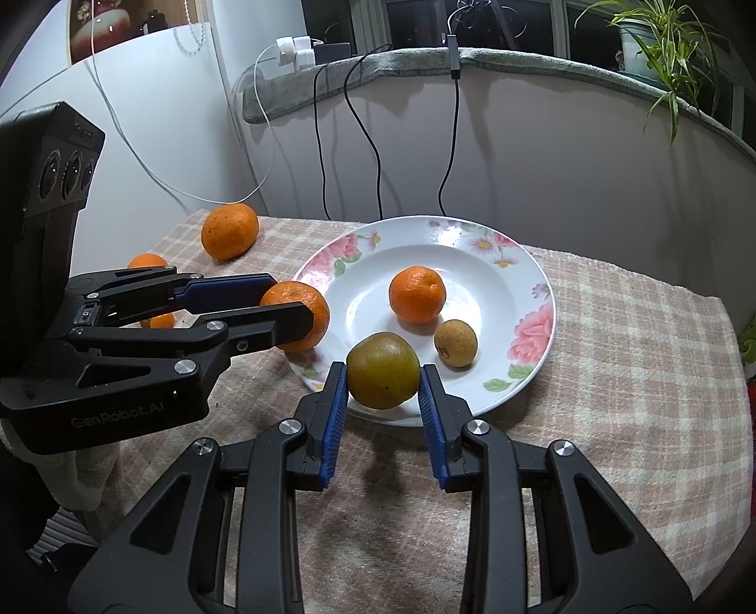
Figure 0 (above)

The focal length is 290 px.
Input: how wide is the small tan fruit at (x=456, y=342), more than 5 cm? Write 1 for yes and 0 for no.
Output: 0
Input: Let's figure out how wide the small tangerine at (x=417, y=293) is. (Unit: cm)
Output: Approximately 3.7 cm
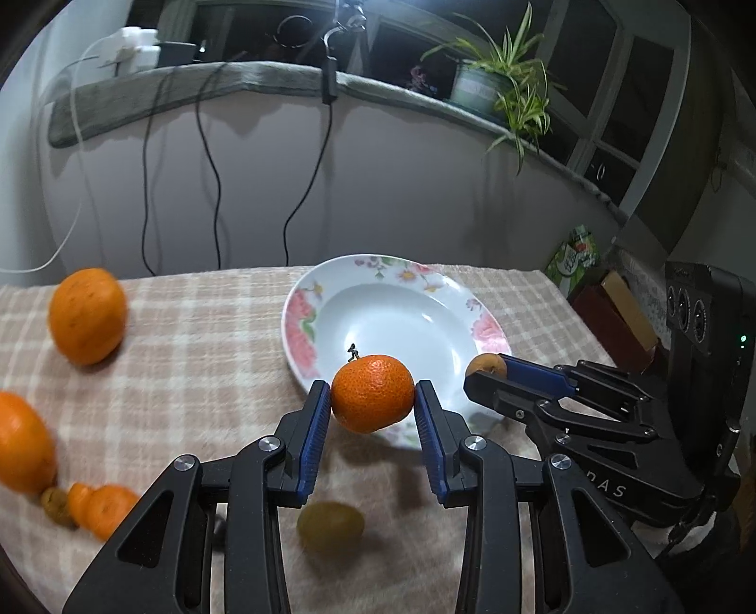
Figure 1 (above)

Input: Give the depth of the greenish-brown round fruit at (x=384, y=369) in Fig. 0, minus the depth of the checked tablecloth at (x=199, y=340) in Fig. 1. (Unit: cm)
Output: -7.5 cm
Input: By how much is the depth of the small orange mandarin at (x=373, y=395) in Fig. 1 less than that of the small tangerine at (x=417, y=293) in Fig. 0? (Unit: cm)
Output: 6.6 cm
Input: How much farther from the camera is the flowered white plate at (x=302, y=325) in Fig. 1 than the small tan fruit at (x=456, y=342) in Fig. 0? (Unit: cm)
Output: 3.5 cm
